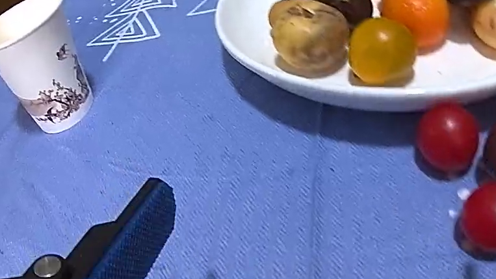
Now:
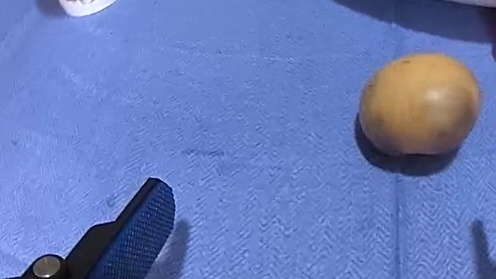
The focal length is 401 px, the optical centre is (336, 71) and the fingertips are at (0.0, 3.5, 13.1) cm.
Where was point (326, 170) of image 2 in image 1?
out of view
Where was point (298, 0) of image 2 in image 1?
[233, 118]
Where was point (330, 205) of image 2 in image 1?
out of view
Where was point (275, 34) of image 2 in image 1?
[211, 154]
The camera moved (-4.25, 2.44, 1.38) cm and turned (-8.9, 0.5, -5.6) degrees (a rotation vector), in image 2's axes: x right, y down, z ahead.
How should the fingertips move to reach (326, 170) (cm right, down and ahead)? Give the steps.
Same point in image 1: out of view, so can't triangulate
Depth by eye ≈ 14.8 cm
Right of the camera = (x - centre x) · depth / focal length = (326 - 336) · 14.8 / 401 = -0.4 cm
Down from the camera = (y - centre y) · depth / focal length = (170 - 71) · 14.8 / 401 = 3.7 cm
Offset = (right, down, depth) - fingertips = (-0.4, 3.7, 14.8) - (0.0, 3.5, 13.1) = (-0.4, 0.2, 1.7) cm
Between the fingers? no
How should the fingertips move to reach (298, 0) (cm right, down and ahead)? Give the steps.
Same point in image 1: (233, 118)
Lens distortion: small
Without the rotation = (233, 118) rotated by (8.9, -0.5, 5.6) degrees = (229, 45)
Parallax in x = 229 - 298 = -69 px
Pixels from centre = 229 - 336 = -107 px
Depth = (focal length · move right - pixels from centre · move ahead) / parallax = (401 · (-4.25) - (-107) · 1.38) / (-69) = (-1704.25 - (-147.66)) / (-69) = -1556.59 / (-69) = 22.6 cm
Right of the camera = (x - centre x) · depth / focal length = (298 - 336) · 22.6 / 401 = -2.1 cm
Down from the camera = (y - centre y) · depth / focal length = (0 - 71) · 22.6 / 401 = -4.0 cm
Offset = (right, down, depth) - fingertips = (-2.1, -4.0, 22.6) - (0.0, 3.5, 13.1) = (-2.1, -7.5, 9.5) cm
Between the fingers? no
